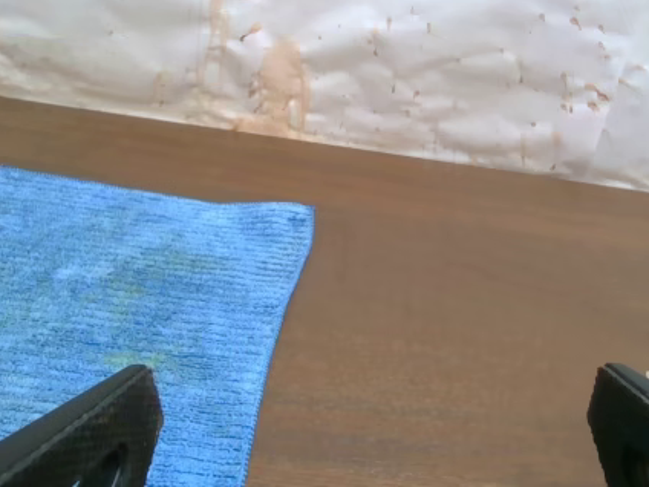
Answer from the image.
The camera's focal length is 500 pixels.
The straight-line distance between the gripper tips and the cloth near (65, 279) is 32 centimeters.
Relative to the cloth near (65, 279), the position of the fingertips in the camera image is lower.
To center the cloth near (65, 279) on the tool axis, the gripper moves 22 centimeters left and 12 centimeters down.
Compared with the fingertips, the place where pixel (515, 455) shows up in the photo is lower.
